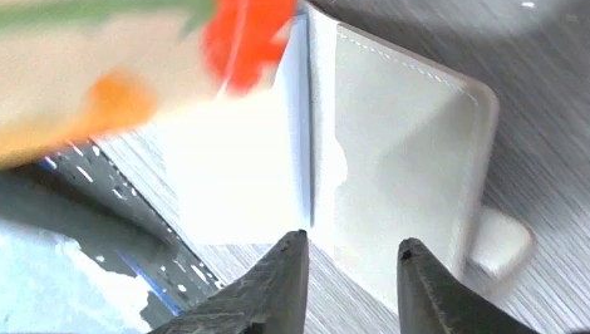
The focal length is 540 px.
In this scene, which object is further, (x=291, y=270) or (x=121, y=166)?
(x=121, y=166)

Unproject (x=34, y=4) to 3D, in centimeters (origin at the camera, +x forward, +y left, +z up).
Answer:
(6.9, 3.0, 1.9)

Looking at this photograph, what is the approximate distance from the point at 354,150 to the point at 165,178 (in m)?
0.133

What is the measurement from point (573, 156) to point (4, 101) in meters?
0.143

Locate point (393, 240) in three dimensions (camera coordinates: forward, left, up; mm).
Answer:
(199, -37, -27)

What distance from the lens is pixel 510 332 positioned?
0.077 metres

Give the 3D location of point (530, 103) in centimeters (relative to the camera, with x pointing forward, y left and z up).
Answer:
(15.3, -6.9, 1.9)

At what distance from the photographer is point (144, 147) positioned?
0.287 m

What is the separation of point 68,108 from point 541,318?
6.84 inches

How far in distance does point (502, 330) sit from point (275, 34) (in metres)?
0.061

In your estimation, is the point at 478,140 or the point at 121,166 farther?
the point at 121,166

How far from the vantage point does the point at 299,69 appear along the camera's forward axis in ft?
0.621

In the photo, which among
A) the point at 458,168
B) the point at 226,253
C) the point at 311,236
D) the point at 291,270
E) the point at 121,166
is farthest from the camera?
the point at 121,166

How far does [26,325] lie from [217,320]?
55.2 cm

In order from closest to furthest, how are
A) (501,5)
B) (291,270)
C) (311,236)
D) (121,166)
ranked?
(291,270) < (501,5) < (311,236) < (121,166)

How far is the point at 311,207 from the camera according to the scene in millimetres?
229

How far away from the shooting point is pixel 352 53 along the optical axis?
0.569 ft

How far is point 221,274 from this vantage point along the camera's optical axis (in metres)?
0.306

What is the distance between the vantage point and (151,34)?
80 mm

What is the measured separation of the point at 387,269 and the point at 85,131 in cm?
14.7

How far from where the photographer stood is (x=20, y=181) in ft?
0.413

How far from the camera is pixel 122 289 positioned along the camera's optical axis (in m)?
0.382

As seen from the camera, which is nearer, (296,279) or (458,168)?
(296,279)
